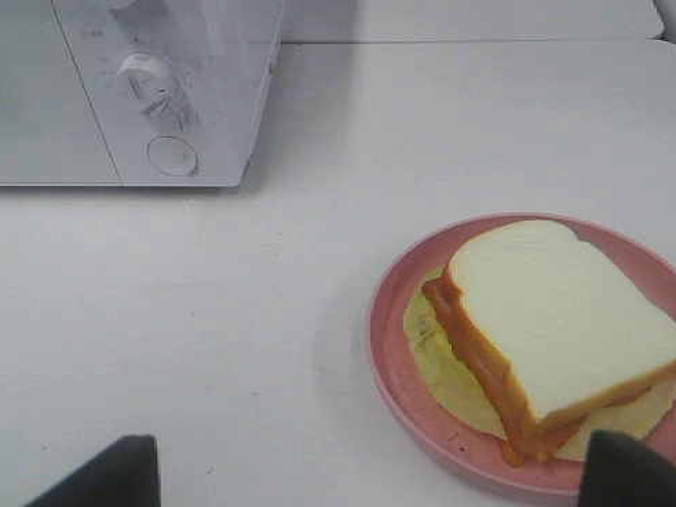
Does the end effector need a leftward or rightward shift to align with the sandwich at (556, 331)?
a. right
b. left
a
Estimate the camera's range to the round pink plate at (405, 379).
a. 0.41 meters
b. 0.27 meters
a
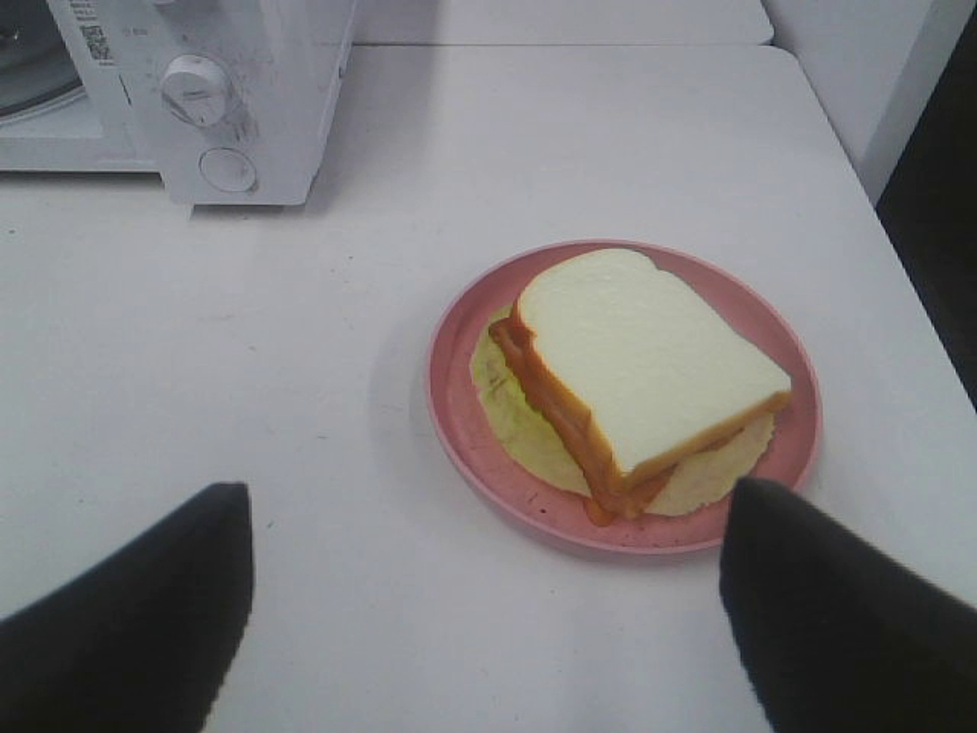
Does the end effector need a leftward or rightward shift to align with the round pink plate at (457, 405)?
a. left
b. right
a
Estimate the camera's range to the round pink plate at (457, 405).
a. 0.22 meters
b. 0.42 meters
b
